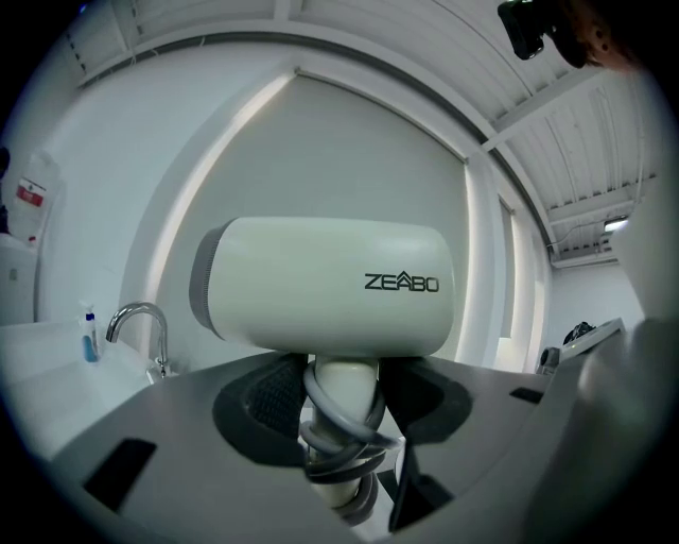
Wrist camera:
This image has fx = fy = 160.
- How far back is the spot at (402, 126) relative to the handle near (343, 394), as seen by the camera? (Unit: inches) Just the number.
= 30.9
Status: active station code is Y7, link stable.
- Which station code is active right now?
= The active station code is Y7.
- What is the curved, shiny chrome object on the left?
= A faucet
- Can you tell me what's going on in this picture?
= A gripper is holding a pale hair dryer with its cord wrapped around the handle, in a white room with a sink area on the left.
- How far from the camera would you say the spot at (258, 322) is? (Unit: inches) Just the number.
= 2.5
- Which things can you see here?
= Hair dryer, gripper fingers, faucet, pump bottle, ceiling light
